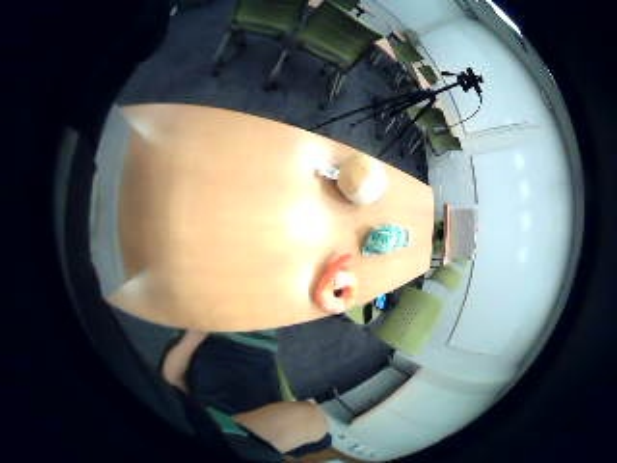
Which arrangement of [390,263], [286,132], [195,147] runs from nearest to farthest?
[195,147] < [286,132] < [390,263]

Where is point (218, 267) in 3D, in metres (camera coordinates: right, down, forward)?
(-0.172, 0.081, 0.230)

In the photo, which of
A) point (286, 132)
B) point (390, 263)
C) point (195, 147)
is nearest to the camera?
point (195, 147)

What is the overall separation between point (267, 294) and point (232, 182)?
0.231 meters

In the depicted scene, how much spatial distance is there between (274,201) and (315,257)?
153 mm

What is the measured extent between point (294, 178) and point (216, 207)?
164 millimetres

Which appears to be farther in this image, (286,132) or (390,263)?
(390,263)

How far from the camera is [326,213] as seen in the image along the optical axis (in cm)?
34.1

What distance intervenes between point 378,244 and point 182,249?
43.5 cm

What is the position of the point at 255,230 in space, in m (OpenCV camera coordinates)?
(-0.109, 0.015, 0.264)

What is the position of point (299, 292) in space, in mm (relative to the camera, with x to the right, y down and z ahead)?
(-30, 157, 308)

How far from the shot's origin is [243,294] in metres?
0.251

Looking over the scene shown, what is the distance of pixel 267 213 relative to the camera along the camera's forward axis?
0.275 m

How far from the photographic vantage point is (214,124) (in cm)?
21.4

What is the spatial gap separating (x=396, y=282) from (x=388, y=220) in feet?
0.849

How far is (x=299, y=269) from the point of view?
12.15 inches

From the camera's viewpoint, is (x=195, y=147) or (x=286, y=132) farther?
(x=286, y=132)

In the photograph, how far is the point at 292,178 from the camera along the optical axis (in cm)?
29.9

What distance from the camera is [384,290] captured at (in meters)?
0.466

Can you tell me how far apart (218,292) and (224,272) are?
1.64 inches

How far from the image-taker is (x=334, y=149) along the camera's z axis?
35.2 centimetres

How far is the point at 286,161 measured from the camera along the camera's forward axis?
0.960 feet

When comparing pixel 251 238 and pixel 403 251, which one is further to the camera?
pixel 403 251
